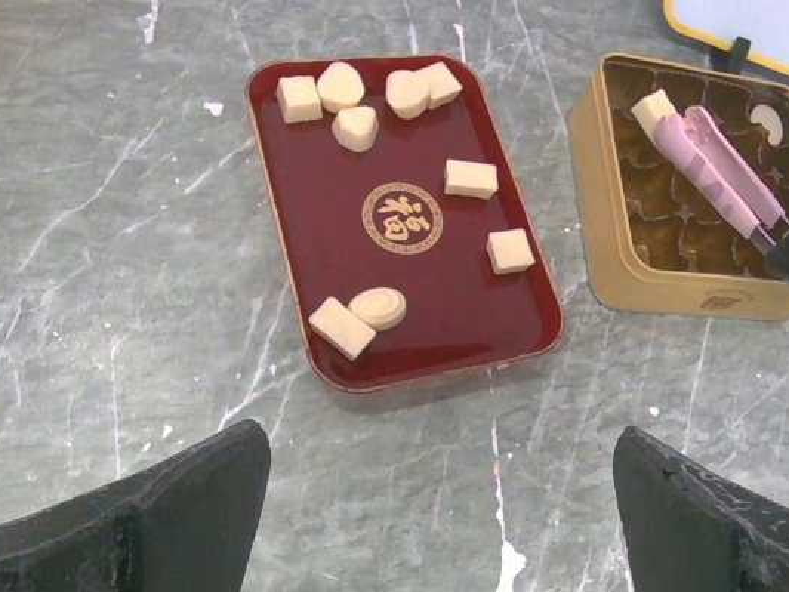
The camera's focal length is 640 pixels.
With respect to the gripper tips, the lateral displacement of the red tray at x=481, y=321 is 0.016 m to the right.
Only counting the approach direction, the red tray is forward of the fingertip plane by 0.208 m.
